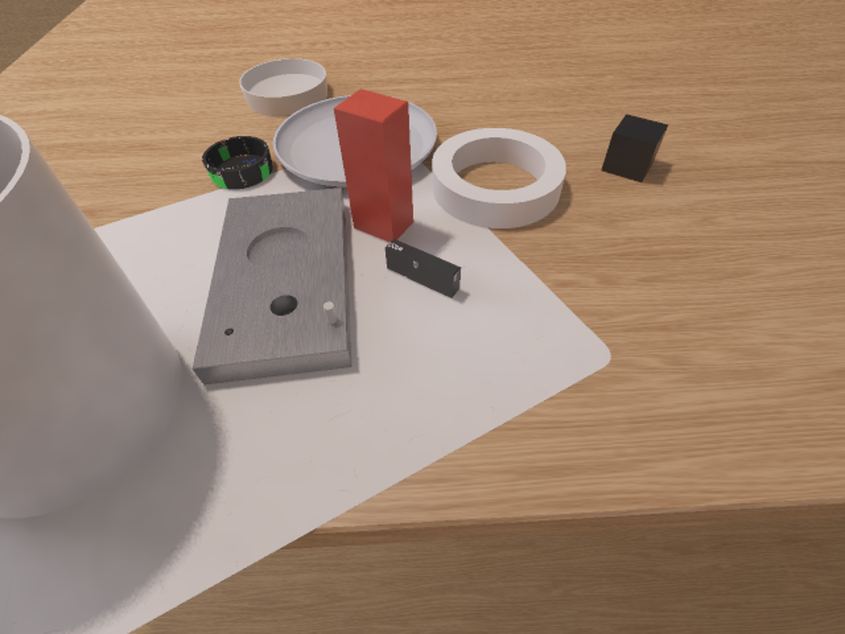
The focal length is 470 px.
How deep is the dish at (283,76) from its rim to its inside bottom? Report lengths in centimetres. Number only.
1.6
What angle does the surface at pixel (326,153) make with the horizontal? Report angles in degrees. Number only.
0
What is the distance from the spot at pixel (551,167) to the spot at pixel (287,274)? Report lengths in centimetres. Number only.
22.3
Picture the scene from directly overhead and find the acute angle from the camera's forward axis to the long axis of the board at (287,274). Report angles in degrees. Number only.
6
